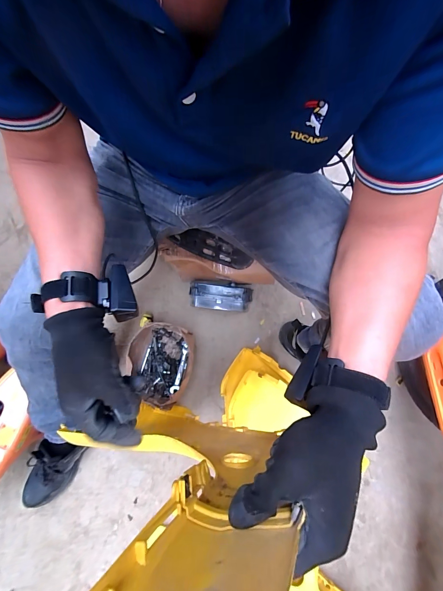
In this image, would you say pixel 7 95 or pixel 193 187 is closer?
pixel 7 95

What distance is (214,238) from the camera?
0.628 metres

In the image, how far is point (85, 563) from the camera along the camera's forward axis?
2.110 ft

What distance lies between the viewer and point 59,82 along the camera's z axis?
0.217 meters

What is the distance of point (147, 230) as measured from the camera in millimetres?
487

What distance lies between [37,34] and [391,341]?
35.3 centimetres

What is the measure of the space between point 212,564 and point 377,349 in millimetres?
205

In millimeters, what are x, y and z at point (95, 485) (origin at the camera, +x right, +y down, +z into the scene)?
(-338, 509, 719)

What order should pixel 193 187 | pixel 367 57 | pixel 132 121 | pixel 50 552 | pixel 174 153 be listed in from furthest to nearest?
pixel 50 552, pixel 193 187, pixel 174 153, pixel 132 121, pixel 367 57

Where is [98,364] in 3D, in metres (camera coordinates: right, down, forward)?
(-0.128, 0.072, 0.281)

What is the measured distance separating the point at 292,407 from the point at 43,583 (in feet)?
2.486

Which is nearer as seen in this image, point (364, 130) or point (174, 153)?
point (364, 130)

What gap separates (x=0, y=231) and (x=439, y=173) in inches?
46.11

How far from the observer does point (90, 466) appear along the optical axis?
724 millimetres

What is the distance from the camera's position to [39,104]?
0.241m

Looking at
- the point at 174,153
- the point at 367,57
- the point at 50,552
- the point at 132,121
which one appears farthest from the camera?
the point at 50,552

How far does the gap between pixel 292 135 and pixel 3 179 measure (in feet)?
3.963

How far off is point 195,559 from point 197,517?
0.038m

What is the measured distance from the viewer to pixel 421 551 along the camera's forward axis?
0.652 m

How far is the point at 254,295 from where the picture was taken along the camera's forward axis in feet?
2.714

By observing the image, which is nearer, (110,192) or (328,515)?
(328,515)

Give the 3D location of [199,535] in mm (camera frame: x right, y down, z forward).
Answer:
(-17, 184, 206)

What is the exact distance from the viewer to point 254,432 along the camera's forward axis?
1.560 feet
